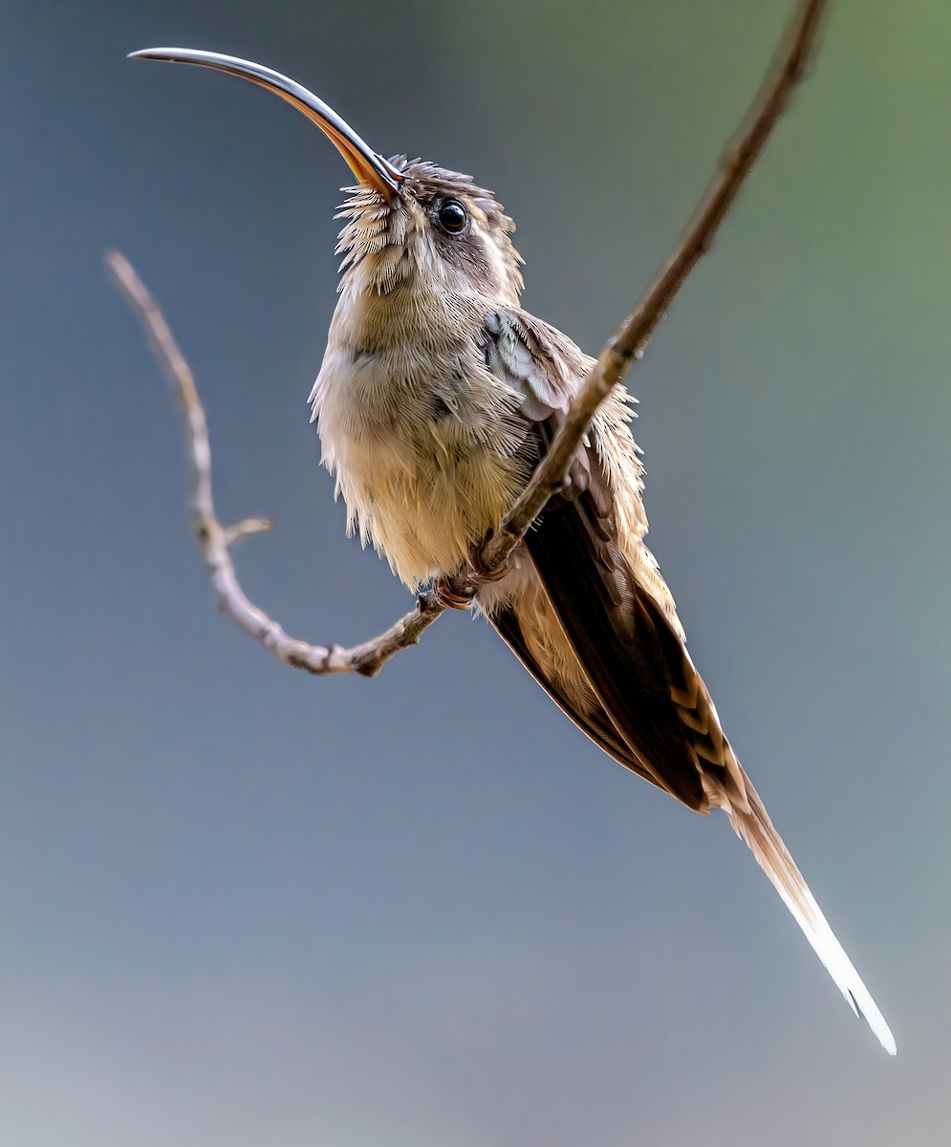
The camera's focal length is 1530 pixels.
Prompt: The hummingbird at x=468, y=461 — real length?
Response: Around 14.8 cm.

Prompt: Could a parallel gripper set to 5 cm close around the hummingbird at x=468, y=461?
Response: Yes.

